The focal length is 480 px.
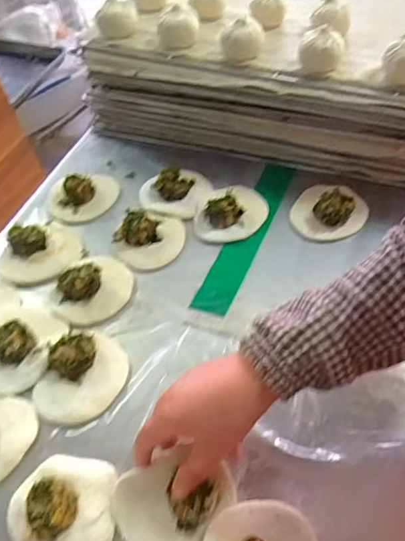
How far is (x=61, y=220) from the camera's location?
650mm

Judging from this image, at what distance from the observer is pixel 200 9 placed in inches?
27.01

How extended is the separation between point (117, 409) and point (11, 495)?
11.3 cm

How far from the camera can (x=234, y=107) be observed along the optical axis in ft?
2.117

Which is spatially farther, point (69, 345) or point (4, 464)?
point (69, 345)

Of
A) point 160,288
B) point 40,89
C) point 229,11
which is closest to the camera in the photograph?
point 160,288

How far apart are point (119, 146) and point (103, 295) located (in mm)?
290

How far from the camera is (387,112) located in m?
0.567

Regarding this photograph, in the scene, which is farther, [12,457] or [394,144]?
[394,144]

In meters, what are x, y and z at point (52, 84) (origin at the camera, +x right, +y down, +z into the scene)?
(-0.549, -0.684, 1.802)

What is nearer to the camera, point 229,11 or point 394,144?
point 394,144

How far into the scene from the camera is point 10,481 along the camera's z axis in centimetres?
44.1

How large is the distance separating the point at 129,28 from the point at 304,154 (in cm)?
30.1

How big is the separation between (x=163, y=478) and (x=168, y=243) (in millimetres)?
284

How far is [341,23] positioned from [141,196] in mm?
356

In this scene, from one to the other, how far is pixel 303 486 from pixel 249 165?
449mm

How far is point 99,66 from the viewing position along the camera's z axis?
674 mm

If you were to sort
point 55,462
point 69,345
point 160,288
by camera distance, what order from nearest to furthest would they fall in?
1. point 55,462
2. point 69,345
3. point 160,288

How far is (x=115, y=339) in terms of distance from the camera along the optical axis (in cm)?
52.4

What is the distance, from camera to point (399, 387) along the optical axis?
45.5 cm

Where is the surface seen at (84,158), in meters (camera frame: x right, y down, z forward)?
(-0.171, -0.164, 0.713)

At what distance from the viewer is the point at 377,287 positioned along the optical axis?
1.176ft

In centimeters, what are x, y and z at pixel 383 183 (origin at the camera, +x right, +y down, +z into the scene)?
(24.8, -11.8, 64.2)
